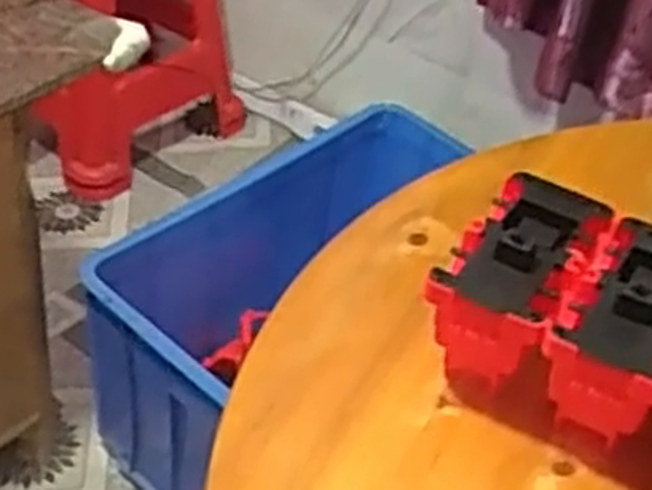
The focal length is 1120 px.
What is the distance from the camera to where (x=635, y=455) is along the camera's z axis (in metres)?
0.733

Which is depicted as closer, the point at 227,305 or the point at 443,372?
the point at 443,372

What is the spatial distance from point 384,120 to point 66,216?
2.056 feet

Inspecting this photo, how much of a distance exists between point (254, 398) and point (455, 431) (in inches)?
5.29

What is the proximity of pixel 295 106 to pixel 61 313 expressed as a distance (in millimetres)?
797

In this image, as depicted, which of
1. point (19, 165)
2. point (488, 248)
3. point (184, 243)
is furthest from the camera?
point (184, 243)

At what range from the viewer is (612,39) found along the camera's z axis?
1.887 metres

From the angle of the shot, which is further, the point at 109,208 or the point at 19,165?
the point at 109,208

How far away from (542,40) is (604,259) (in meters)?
1.213

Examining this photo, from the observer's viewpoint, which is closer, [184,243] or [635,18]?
[184,243]

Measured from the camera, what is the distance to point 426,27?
2311 mm

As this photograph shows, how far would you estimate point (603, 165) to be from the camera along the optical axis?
1.034 metres

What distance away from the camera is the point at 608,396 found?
69.7cm

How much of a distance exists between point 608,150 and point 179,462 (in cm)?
73.8

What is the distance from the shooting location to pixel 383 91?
2340mm

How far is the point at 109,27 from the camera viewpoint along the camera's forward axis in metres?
1.301

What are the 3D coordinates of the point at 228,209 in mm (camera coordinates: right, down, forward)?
(-142, -51, 1622)

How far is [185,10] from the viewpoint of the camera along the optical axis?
2.183 m

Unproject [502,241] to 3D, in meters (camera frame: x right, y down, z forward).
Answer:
(0.117, -0.002, 0.746)

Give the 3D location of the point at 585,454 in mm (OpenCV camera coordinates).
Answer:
(171, 138, 746)

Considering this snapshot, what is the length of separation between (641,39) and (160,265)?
2.925 ft

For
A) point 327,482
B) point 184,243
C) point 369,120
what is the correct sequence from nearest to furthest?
point 327,482
point 184,243
point 369,120

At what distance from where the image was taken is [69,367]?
180.3 cm
